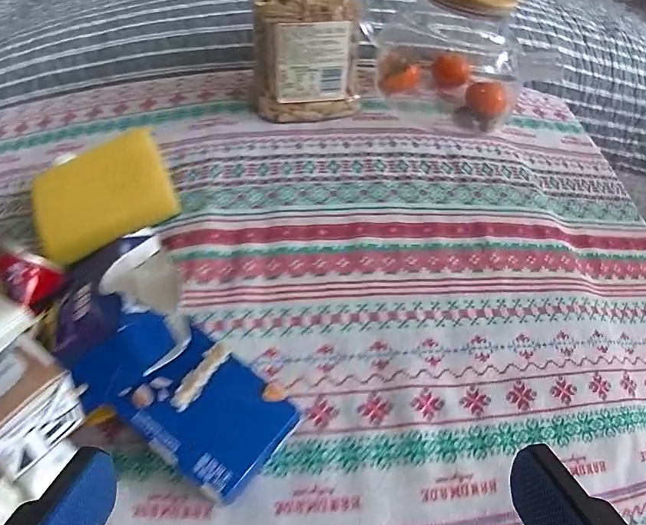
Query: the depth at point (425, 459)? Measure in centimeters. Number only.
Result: 21.8
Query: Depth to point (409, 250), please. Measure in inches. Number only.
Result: 12.1
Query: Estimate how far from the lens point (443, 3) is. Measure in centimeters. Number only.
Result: 33.1
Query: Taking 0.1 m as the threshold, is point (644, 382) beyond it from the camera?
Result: yes
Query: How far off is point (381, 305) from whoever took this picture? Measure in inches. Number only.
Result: 10.9
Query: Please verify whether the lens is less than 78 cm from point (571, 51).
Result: yes
